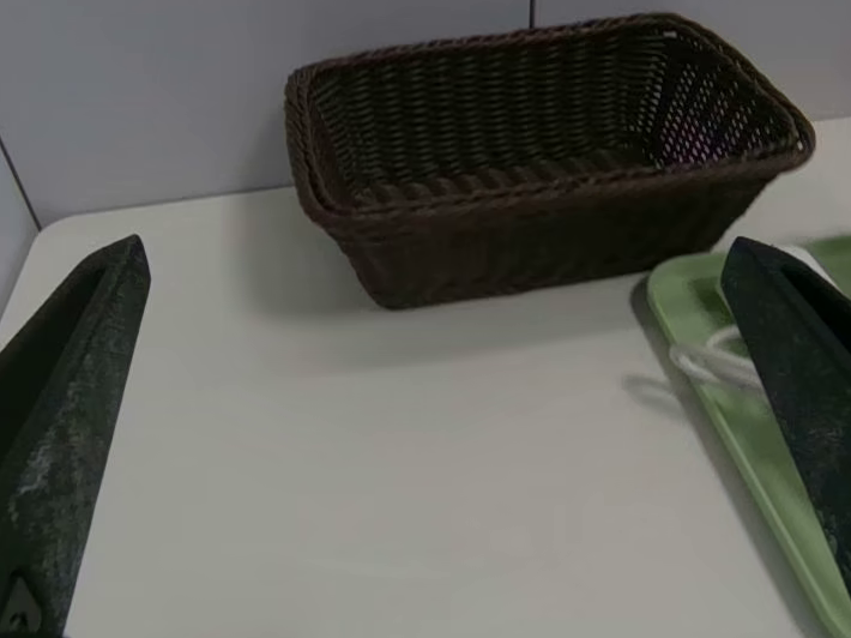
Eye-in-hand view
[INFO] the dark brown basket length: 288 millimeters
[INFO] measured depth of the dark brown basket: 590 millimeters
